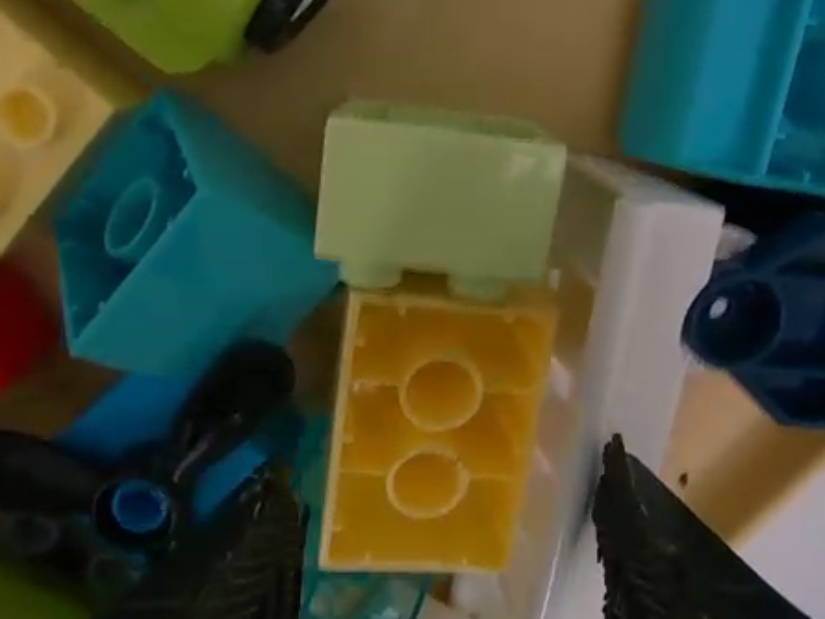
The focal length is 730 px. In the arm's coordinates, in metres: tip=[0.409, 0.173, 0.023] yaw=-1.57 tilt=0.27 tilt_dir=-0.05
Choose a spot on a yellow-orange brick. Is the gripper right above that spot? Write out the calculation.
Yellow-orange brick: pixel (431, 480)
Going straight down, the gripper lands at: (435, 459)
Offset right in the picture ≈ -0.001 m
Offset up in the picture ≈ -0.004 m
Picture right, in the arm's axes = (cos(yaw), sin(yaw)) = (cos(-1.57), sin(-1.57)) = (0.001, -1.000)
Picture up, in the arm's axes = (-sin(yaw), cos(yaw)) = (1.000, 0.001)
Move = offset right × picture right + offset up × picture up = -0.001 × (0.001, -1.000) + (-0.004) × (1.000, 0.001) = (-0.004, 0.001) m
Goal = tip + move = (0.409, 0.173) + (-0.004, 0.001) = (0.405, 0.174) m
Length of the move = √((-0.004)² + 0.001²) = 0.004 m
Lined up (within 0.02 m)? 0.004 < 0.02, so yes
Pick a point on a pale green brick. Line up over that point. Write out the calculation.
Pale green brick: pixel (442, 199)
Going straight down, the gripper lands at: (435, 459)
Offset right in the picture ≈ 0.001 m
Offset up in the picture ≈ 0.039 m
Picture right, in the arm's axes = (cos(yaw), sin(yaw)) = (cos(-1.57), sin(-1.57)) = (0.001, -1.000)
Picture up, in the arm's axes = (-sin(yaw), cos(yaw)) = (1.000, 0.001)
Move = offset right × picture right + offset up × picture up = 0.001 × (0.001, -1.000) + 0.039 × (1.000, 0.001) = (0.039, -0.001) m
Goal = tip + move = (0.409, 0.173) + (0.039, -0.001) = (0.448, 0.172) m
Length of the move = √(0.039² + (-0.001)²) = 0.039 m
Lined up before moving (within 0.02 m)? 0.039 ≥ 0.02, so no
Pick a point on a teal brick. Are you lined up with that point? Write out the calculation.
Teal brick: pixel (824, 80)
Going straight down, the gripper lands at: (435, 459)
Offset right in the picture ≈ 0.060 m
Offset up in the picture ≈ 0.055 m
Picture right, in the arm's axes = (cos(yaw), sin(yaw)) = (cos(-1.57), sin(-1.57)) = (0.001, -1.000)
Picture up, in the arm's axes = (-sin(yaw), cos(yaw)) = (1.000, 0.001)
Move = offset right × picture right + offset up × picture up = 0.060 × (0.001, -1.000) + 0.055 × (1.000, 0.001) = (0.055, -0.060) m
Goal = tip + move = (0.409, 0.173) + (0.055, -0.060) = (0.464, 0.113) m
Length of the move = √(0.055² + (-0.060)²) = 0.081 m
Lined up (within 0.02 m)? 0.081 ≥ 0.02, so no
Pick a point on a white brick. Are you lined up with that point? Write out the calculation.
White brick: pixel (659, 323)
Going straight down, the gripper lands at: (435, 459)
Offset right in the picture ≈ 0.029 m
Offset up in the picture ≈ 0.023 m
Picture right, in the arm's axes = (cos(yaw), sin(yaw)) = (cos(-1.57), sin(-1.57)) = (0.001, -1.000)
Picture up, in the arm's axes = (-sin(yaw), cos(yaw)) = (1.000, 0.001)
Move = offset right × picture right + offset up × picture up = 0.029 × (0.001, -1.000) + 0.023 × (1.000, 0.001) = (0.023, -0.029) m
Goal = tip + move = (0.409, 0.173) + (0.023, -0.029) = (0.432, 0.144) m
Length of the move = √(0.023² + (-0.029)²) = 0.037 m
Lined up (within 0.02 m)? 0.037 ≥ 0.02, so no
